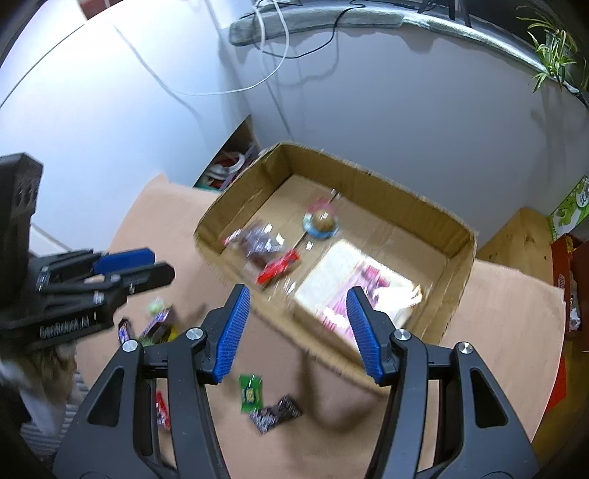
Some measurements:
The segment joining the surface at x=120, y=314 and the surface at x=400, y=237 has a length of 43.3 cm.
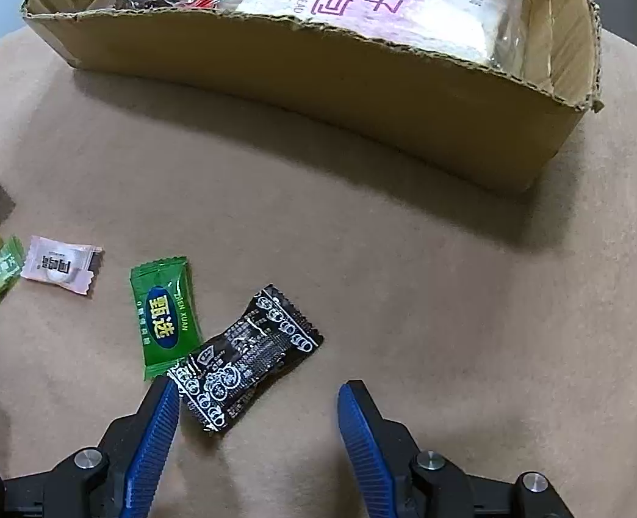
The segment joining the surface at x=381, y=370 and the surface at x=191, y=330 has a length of 6.9 cm.
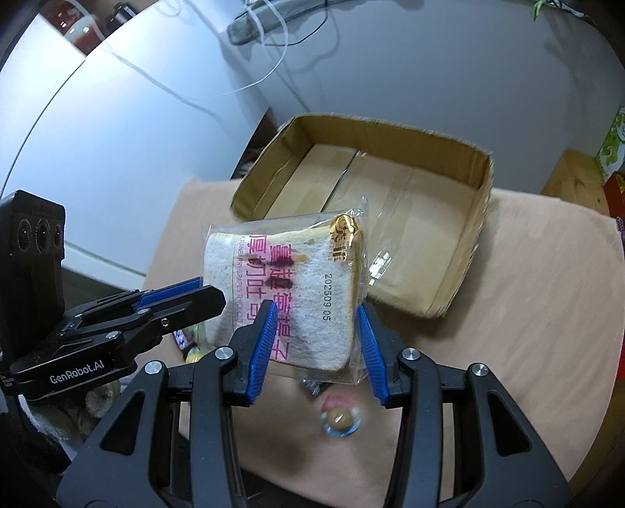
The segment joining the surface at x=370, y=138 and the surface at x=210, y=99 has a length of 47.4 cm.
